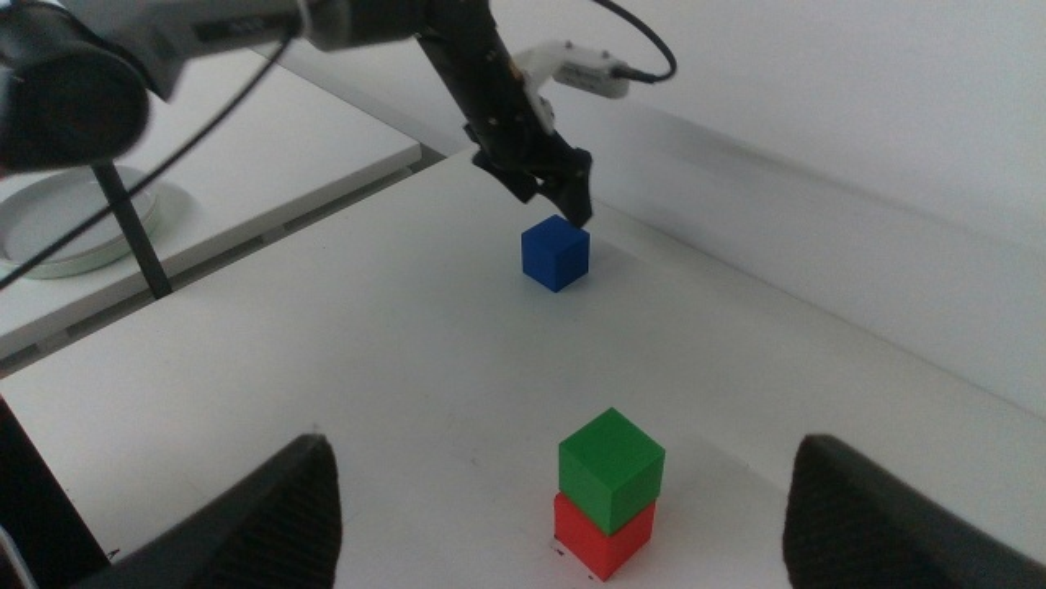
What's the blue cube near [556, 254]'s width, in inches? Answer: 2.7 in
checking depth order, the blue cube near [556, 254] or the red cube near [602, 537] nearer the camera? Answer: the red cube
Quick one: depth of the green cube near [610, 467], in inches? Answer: 18.3 in
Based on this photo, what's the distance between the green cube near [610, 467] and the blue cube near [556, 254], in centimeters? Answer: 30.5 cm
